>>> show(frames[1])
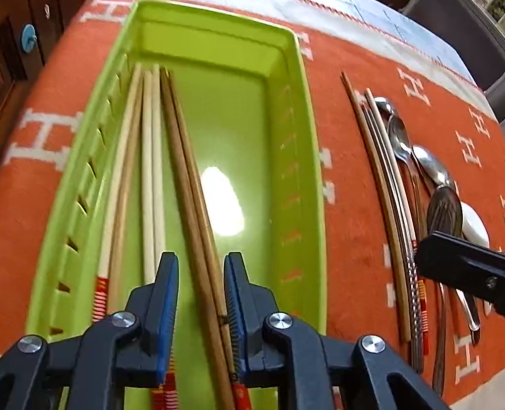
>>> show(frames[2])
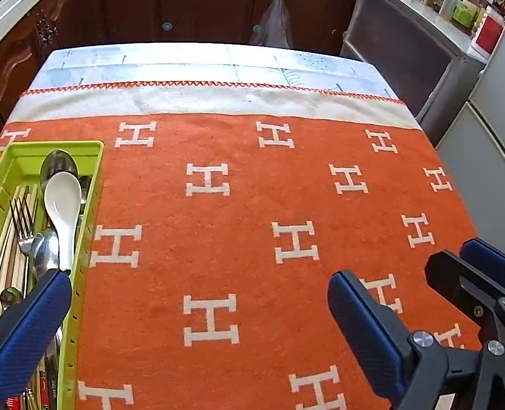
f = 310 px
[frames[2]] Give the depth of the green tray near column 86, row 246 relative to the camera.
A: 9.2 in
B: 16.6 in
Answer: A
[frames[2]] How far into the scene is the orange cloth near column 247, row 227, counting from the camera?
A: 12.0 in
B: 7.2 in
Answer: A
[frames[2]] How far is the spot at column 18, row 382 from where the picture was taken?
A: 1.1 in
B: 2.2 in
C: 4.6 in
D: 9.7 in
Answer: B
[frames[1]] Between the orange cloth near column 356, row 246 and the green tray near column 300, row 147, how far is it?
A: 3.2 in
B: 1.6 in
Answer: A
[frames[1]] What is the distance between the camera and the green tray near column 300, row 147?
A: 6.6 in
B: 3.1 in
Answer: A
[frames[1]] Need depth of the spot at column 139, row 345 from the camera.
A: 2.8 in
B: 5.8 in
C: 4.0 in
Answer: A
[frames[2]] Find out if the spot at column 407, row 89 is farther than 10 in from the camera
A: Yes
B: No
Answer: A
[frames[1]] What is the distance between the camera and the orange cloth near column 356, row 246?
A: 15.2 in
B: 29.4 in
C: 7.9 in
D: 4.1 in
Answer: C
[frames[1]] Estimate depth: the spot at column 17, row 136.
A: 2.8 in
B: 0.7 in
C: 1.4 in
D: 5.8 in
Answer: D
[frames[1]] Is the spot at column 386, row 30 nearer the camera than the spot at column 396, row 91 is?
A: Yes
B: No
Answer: B
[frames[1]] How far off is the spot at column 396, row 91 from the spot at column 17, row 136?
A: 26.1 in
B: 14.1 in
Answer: B
